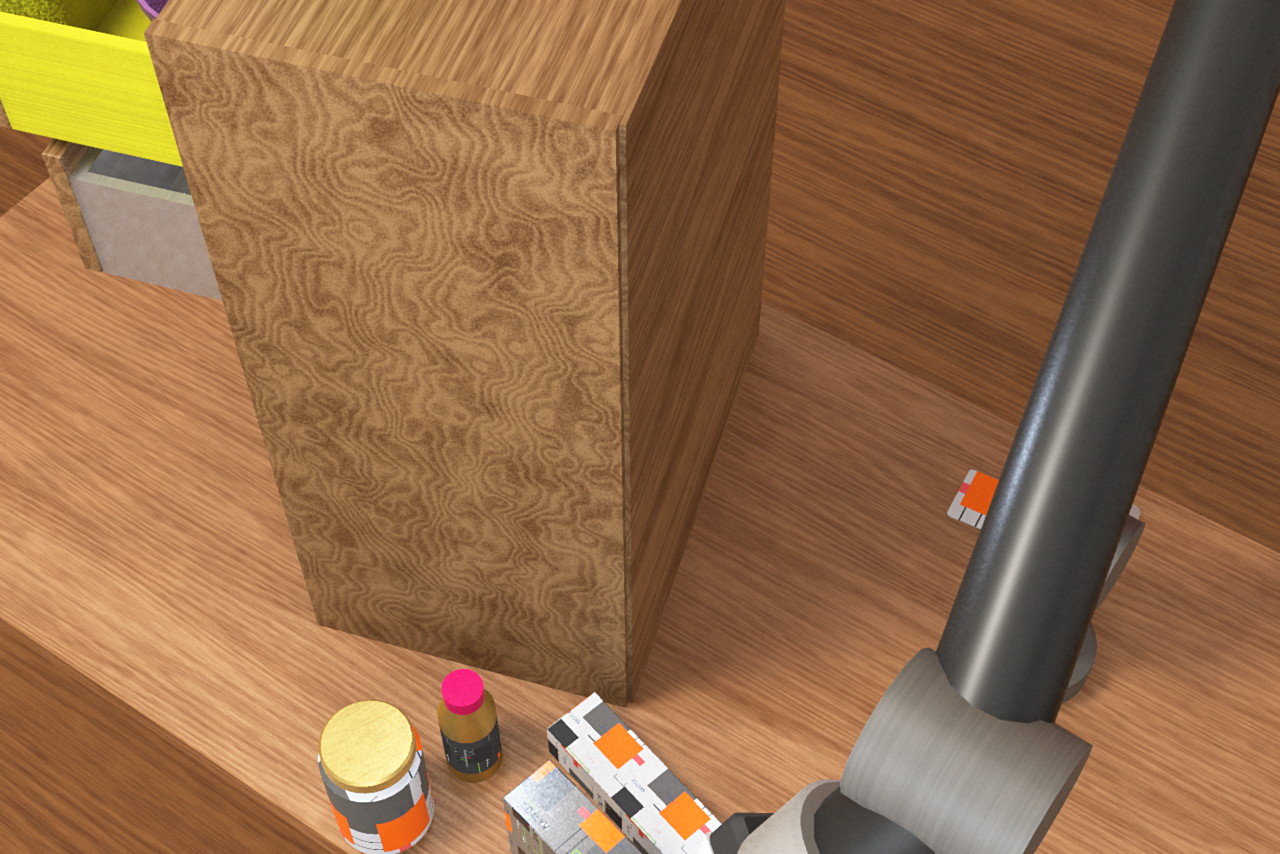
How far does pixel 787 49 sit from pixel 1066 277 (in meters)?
0.688

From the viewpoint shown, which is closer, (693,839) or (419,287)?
(419,287)

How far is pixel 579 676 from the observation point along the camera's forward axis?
131.6 centimetres

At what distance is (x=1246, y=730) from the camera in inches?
52.00

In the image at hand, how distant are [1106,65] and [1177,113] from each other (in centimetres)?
243.7

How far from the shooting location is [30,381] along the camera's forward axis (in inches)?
60.30

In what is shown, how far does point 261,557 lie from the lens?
4.654 feet

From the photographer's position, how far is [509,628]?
4.230 ft

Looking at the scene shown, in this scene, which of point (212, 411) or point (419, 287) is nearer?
point (419, 287)

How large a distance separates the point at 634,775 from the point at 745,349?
413 mm

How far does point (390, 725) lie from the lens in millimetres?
1196

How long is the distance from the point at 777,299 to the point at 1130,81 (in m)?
0.819

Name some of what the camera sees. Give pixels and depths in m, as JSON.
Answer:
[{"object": "jar", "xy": [376, 777], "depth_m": 1.172}]

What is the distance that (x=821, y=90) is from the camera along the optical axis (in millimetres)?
3011

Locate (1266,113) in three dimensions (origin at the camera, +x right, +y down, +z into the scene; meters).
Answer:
(0.272, -0.136, 0.749)

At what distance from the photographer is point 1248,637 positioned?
137.0cm

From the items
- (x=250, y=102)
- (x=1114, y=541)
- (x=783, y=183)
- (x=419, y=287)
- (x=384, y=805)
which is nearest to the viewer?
(x=1114, y=541)

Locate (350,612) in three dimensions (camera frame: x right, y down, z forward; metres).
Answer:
(-0.226, 0.145, 1.346)
